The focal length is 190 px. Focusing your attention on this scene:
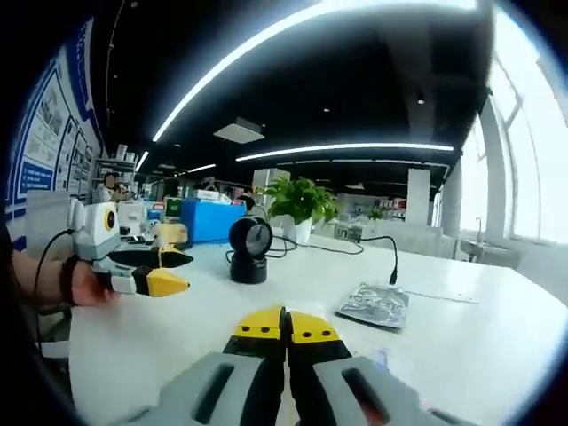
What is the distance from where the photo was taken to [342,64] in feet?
5.661

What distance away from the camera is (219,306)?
0.256 m

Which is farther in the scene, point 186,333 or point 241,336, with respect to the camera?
point 186,333

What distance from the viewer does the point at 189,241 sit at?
0.569m

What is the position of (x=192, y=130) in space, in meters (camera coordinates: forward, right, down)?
(3.818, -2.571, -2.210)

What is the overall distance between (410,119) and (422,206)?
2.730 meters

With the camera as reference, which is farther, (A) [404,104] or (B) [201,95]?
(B) [201,95]

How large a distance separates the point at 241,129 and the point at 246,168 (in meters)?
2.148

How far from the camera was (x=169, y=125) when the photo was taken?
3.377 meters

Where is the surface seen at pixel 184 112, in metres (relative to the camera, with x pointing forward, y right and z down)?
(2.981, -2.334, -2.254)

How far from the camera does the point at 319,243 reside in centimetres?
92.9

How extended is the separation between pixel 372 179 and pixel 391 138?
6.643 feet

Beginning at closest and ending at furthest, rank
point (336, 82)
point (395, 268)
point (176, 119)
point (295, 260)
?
point (395, 268)
point (295, 260)
point (336, 82)
point (176, 119)

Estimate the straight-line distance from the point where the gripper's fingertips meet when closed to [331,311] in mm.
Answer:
188

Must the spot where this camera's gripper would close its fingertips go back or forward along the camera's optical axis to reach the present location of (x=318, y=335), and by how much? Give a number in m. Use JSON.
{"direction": "back", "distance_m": 0.053}

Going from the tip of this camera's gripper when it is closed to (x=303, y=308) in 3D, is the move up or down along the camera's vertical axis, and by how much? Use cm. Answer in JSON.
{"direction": "down", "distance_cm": 9.2}

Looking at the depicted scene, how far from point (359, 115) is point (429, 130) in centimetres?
140.8

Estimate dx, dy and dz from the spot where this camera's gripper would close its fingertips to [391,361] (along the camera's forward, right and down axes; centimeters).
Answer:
(2.2, 10.1, 11.0)

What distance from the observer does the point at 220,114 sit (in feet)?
10.480

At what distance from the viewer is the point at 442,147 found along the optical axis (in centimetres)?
280.8

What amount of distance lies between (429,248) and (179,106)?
12.929 feet

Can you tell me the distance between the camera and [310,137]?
4012 mm

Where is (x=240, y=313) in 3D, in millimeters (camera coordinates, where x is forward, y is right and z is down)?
(247, -82, 141)

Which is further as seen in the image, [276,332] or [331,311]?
[331,311]

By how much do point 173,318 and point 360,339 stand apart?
0.837 feet

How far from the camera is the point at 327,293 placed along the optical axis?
1.163 feet

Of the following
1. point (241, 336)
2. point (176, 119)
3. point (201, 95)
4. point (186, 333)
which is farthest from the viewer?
point (176, 119)
